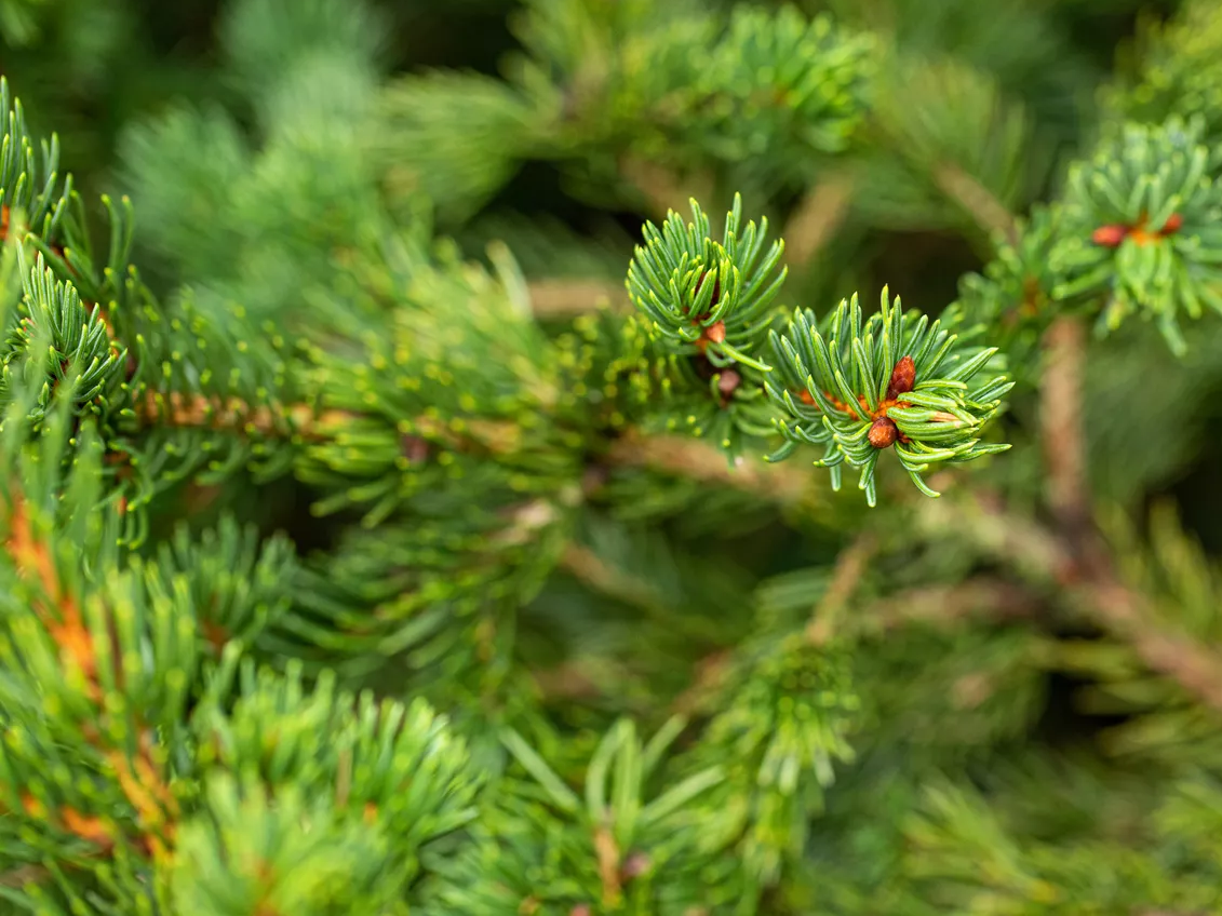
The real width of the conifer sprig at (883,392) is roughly 0.03 metres.
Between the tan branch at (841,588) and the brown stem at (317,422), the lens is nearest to the brown stem.
